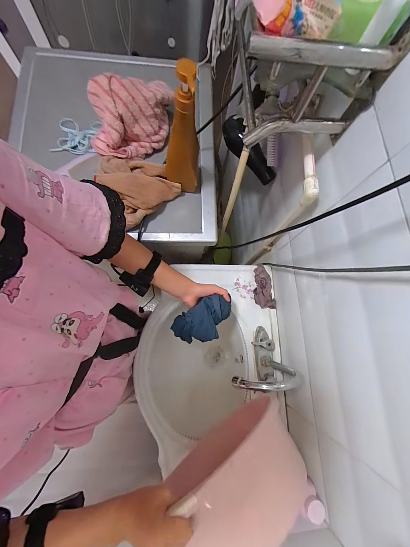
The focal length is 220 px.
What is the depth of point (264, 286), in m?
0.682
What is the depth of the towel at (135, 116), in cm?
55.5
